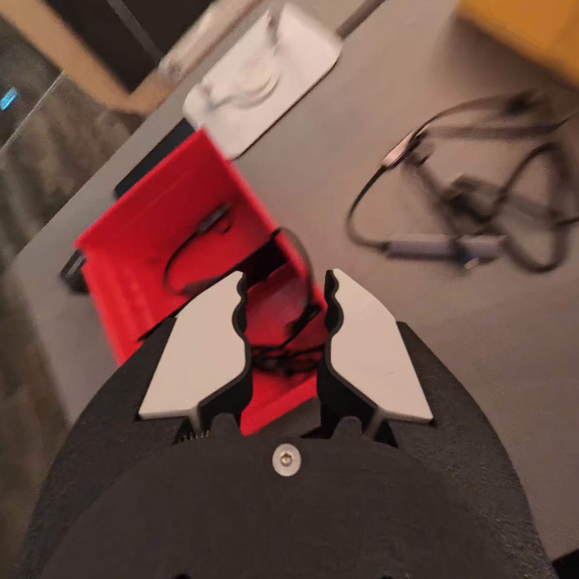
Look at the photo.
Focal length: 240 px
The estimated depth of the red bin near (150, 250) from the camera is 35.6 centimeters.
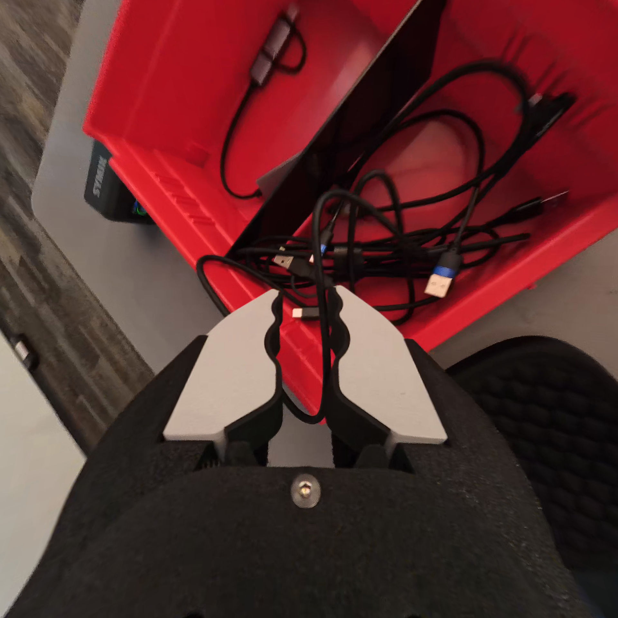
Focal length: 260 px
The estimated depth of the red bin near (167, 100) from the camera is 21.5 centimeters.
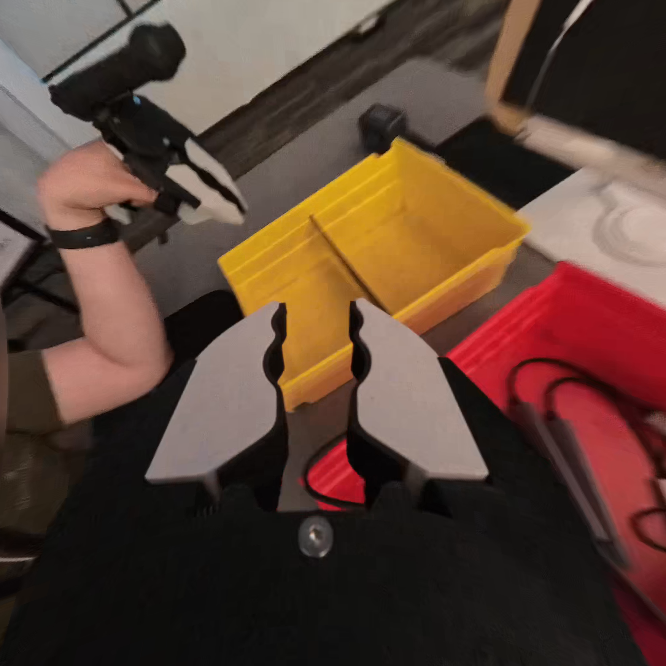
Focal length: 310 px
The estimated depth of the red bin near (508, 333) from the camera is 28.5 centimeters.
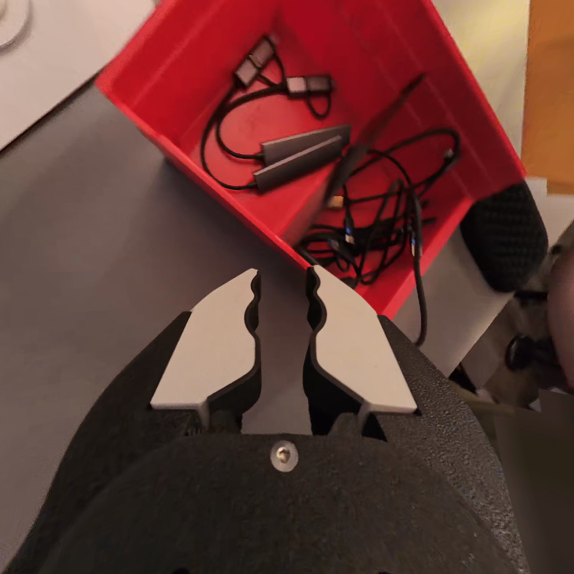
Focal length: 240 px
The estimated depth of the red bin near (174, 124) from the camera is 20.4 centimeters.
